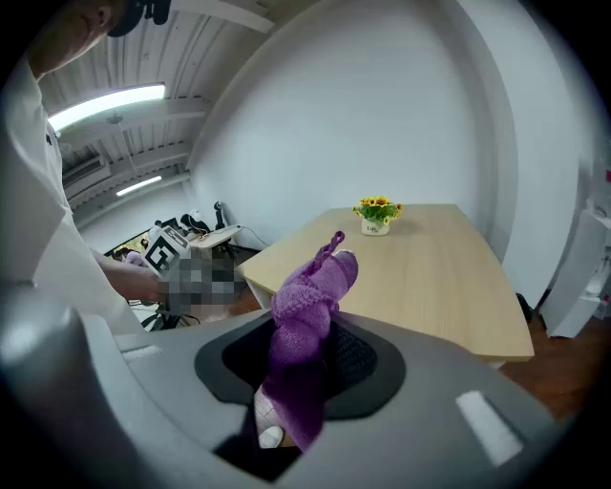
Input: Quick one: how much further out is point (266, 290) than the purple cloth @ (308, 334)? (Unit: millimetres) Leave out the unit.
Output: 382
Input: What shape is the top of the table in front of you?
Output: Rectangular
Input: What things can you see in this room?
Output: A table, potted flowers, a purple cloth, a person and ceiling lights
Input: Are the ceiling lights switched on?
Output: Yes, the ceiling lights are on.
